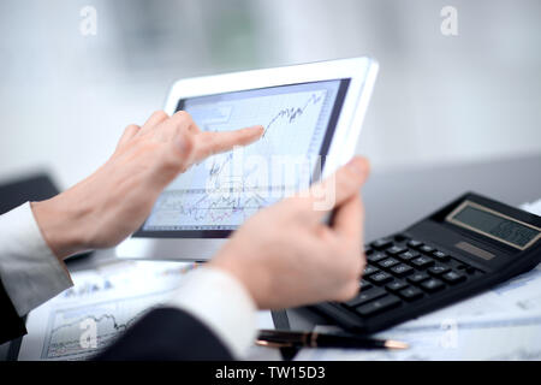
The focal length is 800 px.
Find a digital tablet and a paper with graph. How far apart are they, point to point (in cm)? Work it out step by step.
Digital tablet: at (260, 166), depth ~ 69.4 cm
Paper with graph: at (97, 308), depth ~ 74.5 cm
Offset in the image plane ~ 20.0 cm
Depth offset = 74.5 - 69.4 = 5.1 cm
Distance = sqrt(offset in the image plane**2 + depth offset**2) = sqrt(20.0**2 + 5.1**2) = 20.6 cm
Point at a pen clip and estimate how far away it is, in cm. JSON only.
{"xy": [273, 344], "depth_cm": 61.0}
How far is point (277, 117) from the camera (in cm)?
70.3
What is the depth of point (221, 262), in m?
0.512
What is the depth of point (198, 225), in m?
0.727
